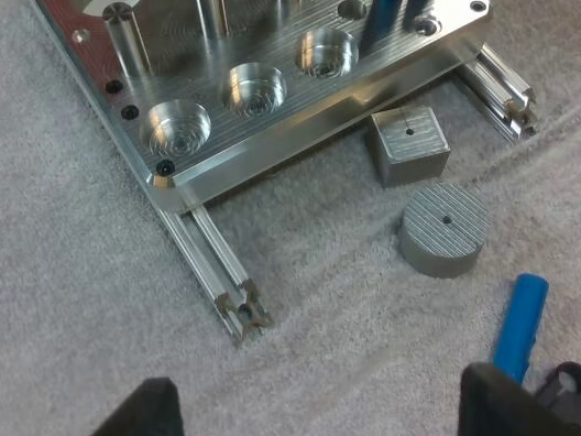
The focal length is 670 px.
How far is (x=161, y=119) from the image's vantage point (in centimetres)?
39.1

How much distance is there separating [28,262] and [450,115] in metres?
0.289

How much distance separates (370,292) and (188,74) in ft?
0.557

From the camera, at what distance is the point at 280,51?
0.411 m

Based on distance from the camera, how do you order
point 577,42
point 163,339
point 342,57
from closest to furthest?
point 163,339, point 342,57, point 577,42

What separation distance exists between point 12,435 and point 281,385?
0.477 feet

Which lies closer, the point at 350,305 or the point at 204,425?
the point at 204,425

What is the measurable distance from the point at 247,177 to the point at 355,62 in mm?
96

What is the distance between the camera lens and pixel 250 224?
1.377ft

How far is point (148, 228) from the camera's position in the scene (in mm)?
420

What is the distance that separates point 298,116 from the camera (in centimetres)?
39.1

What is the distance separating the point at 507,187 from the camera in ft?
1.400

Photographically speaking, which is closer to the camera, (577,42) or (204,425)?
(204,425)

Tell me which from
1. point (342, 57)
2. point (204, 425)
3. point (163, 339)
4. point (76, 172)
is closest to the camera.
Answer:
point (204, 425)

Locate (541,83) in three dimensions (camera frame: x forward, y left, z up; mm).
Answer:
(465, -174, 94)

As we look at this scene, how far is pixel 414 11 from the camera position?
423 mm

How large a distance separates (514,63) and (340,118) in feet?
0.488

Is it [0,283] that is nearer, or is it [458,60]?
[0,283]

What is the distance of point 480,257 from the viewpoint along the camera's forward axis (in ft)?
1.326

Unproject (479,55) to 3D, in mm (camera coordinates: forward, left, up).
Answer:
(450, -127, 109)

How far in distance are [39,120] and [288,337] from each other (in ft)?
0.758

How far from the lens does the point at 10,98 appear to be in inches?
18.55

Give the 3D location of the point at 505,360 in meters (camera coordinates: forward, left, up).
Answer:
(0.361, -0.115, -0.076)
